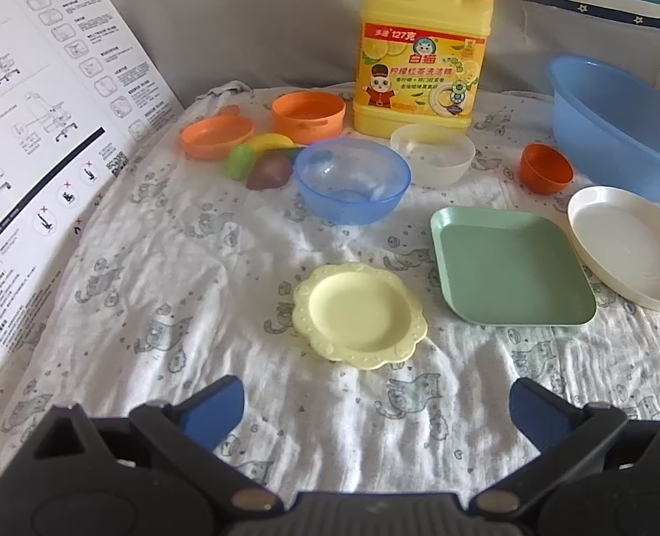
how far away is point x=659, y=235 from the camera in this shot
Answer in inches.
15.0 inches
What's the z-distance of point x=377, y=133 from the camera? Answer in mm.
499 millimeters
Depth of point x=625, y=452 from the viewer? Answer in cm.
7.1 centimeters
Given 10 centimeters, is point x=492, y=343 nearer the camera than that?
no
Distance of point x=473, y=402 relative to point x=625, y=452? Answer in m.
0.193 meters
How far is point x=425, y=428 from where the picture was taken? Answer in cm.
24.6 centimeters
